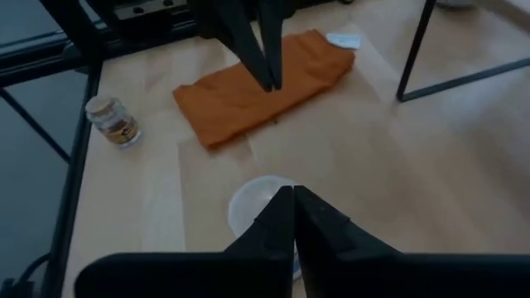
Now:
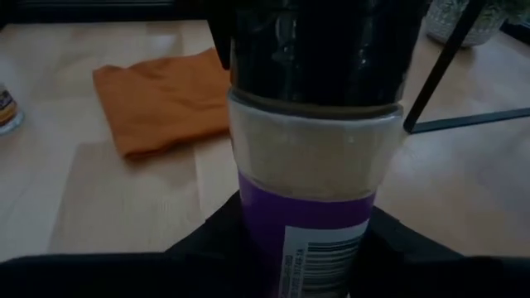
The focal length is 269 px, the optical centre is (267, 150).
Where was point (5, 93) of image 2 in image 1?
[132, 117]
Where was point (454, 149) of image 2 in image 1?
[437, 109]
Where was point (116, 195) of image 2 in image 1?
[208, 170]
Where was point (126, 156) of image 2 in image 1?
[208, 147]
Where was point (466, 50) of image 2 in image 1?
[469, 11]
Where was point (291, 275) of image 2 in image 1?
moved
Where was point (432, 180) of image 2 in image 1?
[414, 136]
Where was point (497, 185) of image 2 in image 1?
[466, 133]
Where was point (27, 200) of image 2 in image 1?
[162, 178]
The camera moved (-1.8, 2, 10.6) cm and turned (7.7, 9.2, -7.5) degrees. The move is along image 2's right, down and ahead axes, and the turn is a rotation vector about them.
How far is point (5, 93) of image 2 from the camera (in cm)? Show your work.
Same point in image 1: (132, 117)
Lens distortion: small
With the camera's turn undone = (132, 117) rotated by (-7.7, -9.2, 7.5) degrees = (79, 130)
Shift in x = 79 - 5 = 74 px
Pixels from centre = 79 - 267 = -188 px
Depth = (focal length * move right - pixels from centre * move ahead) / shift = (269 * (-1.8) - (-188) * 10.6) / 74 = (-484.2 - (-1992.8)) / 74 = 1508.6 / 74 = 20.4 cm
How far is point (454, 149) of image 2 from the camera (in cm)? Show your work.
Same point in image 1: (437, 109)
Lens distortion: small
With the camera's turn undone = (437, 109) rotated by (-7.7, -9.2, 7.5) degrees = (382, 165)
Shift in x = 382 - 454 = -72 px
Pixels from centre = 382 - 267 = 115 px
Depth = (focal length * move right - pixels from centre * move ahead) / shift = (269 * (-1.8) - 115 * 10.6) / (-72) = (-484.2 - 1219) / (-72) = -1703.2 / (-72) = 23.7 cm
